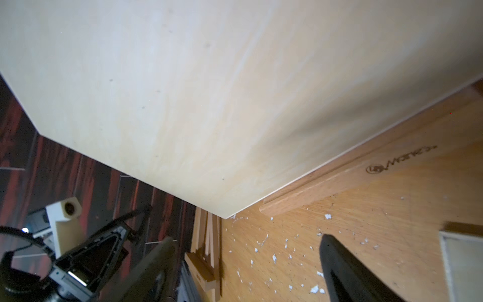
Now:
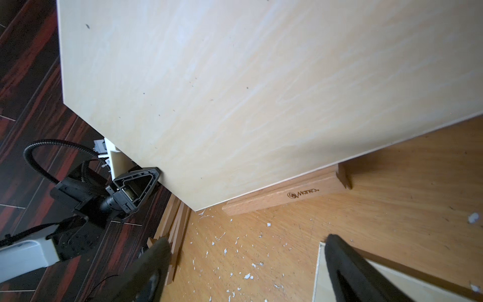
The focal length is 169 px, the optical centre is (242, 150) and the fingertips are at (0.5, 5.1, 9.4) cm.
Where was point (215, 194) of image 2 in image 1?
[246, 195]
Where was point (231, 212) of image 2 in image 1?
[273, 212]
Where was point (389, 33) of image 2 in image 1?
out of view
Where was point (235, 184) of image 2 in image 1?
[270, 176]
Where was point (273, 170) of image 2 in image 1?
[327, 139]
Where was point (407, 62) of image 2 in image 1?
out of view
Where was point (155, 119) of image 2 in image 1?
[141, 116]
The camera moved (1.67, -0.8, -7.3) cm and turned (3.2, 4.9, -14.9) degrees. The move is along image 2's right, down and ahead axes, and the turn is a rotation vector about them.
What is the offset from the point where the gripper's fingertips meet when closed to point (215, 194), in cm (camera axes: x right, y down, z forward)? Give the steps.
Same point in image 1: (246, 195)
Lens distortion: small
Without the rotation = (246, 195) rotated by (-3.2, -4.9, 14.9) degrees = (218, 203)
Disparity in y = 203 - 194 = 9 px, too small to triangulate
Depth by eye ≈ 30.5 cm
Right of the camera ≈ -4.8 cm
Down from the camera ≈ 7.5 cm
Offset = (right, down, depth) - fingertips = (-4.8, 7.5, 30.5) - (0.5, 5.1, 9.4) = (-5.3, 2.4, 21.1) cm
Is that point where the fingertips would close? no
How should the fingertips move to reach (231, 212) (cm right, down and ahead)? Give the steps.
Same point in image 1: (273, 212)
Lens distortion: small, but non-square pixels can throw off triangulation
Depth by eye ≈ 33.0 cm
Right of the camera ≈ -2.1 cm
Down from the camera ≈ 11.4 cm
Offset = (right, down, depth) - fingertips = (-2.1, 11.4, 33.0) - (0.5, 5.1, 9.4) = (-2.6, 6.3, 23.6) cm
Is that point where the fingertips would close? no
